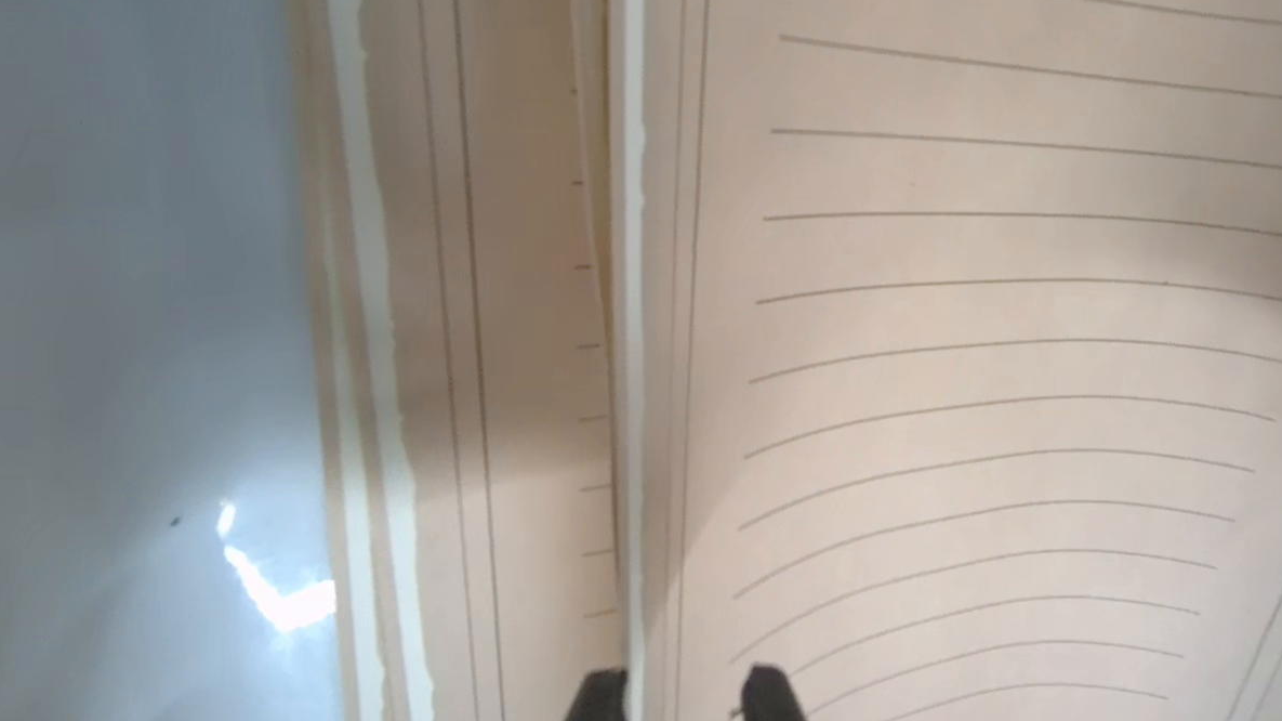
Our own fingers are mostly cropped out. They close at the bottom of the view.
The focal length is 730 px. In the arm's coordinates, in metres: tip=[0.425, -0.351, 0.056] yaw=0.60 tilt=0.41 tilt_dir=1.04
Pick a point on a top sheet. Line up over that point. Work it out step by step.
Top sheet: pixel (1056, 234)
Going straight down, the gripper lands at: (627, 576)
Offset right in the image ≈ 0.077 m
Offset up in the image ≈ 0.048 m
Image right, in the arm's axes = (cos(yaw), sin(yaw)) = (cos(0.60), sin(0.60)) = (0.825, 0.565)
Image up, in the arm's axes = (-sin(yaw), cos(yaw)) = (-0.565, 0.825)
Move = offset right × image right + offset up × image up = 0.077 × (0.825, 0.565) + 0.048 × (-0.565, 0.825) = (0.036, 0.083) m
Goal = tip + move = (0.425, -0.351) + (0.036, 0.083) = (0.461, -0.268) m
Distance to move = √(0.036² + 0.083²) = 0.090 m
Lined up to begin with (within 0.02 m)? 0.090 ≥ 0.02, so no
